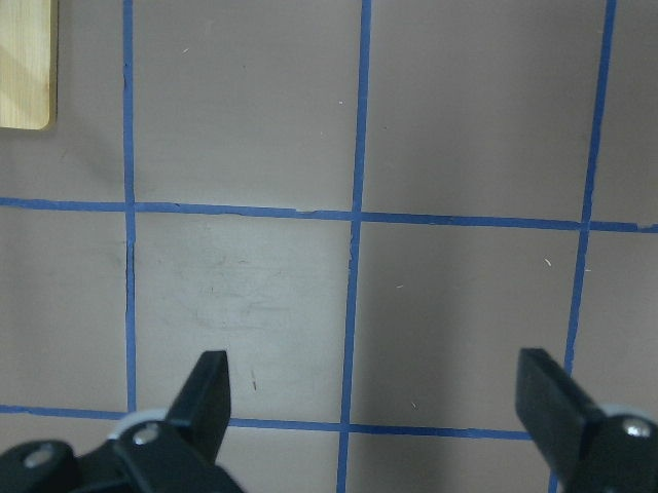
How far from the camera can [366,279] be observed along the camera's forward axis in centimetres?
51.6

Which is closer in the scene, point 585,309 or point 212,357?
point 212,357

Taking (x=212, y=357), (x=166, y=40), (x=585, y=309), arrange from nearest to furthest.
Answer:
(x=212, y=357) < (x=166, y=40) < (x=585, y=309)

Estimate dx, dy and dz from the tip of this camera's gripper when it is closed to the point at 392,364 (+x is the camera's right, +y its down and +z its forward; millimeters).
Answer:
(49, 93, 369)

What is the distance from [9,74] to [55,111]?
55 mm

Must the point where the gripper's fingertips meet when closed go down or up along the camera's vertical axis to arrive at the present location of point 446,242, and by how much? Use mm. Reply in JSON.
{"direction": "up", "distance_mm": 41}

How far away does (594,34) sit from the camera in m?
0.478

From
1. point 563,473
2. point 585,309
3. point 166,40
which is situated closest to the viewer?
point 563,473

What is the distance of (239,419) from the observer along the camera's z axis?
54.0 cm

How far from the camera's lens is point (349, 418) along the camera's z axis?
0.538m

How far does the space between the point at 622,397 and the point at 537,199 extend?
243mm

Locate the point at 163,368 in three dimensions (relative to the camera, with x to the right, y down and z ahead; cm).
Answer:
(-19.2, 13.7, 53.3)

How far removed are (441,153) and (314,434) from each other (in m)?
0.339

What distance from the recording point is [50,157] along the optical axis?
19.82 inches

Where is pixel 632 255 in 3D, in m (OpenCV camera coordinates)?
(0.313, 0.011, 0.508)

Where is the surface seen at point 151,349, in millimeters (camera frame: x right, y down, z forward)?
(-205, 116, 530)

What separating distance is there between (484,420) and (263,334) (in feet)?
0.866

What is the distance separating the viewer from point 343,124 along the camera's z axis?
49.4 centimetres

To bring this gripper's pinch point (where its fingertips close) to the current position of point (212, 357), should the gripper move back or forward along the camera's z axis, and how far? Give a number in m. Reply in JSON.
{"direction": "back", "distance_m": 0.022}

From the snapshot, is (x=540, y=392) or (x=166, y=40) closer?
(x=540, y=392)

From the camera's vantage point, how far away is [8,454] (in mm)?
94

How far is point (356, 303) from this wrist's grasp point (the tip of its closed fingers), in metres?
0.361

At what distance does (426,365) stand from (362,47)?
34.1cm

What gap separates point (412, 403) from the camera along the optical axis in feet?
1.752

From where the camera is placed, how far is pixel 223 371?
13.8 cm

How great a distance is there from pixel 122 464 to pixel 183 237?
442 mm

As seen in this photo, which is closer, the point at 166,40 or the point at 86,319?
the point at 166,40
